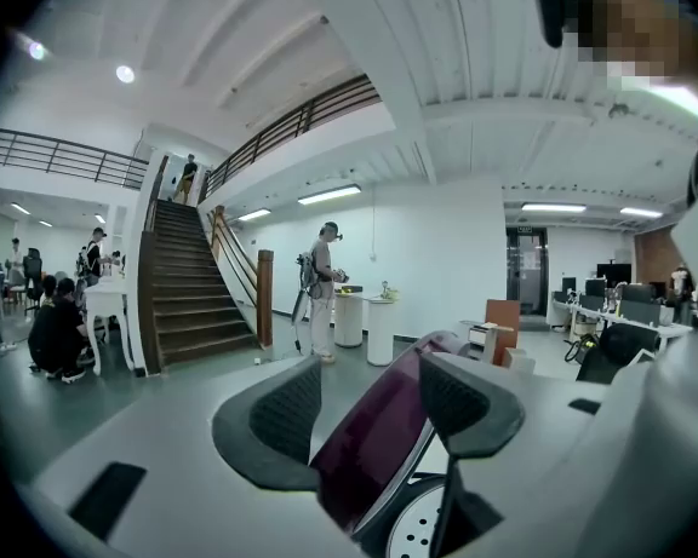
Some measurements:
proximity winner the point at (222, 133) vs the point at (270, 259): The point at (270, 259)
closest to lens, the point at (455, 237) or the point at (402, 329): The point at (455, 237)
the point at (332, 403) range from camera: 1.31 m
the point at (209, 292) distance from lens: 2.49 m
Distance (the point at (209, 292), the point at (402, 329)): 3.02 m
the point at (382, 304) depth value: 1.87 m
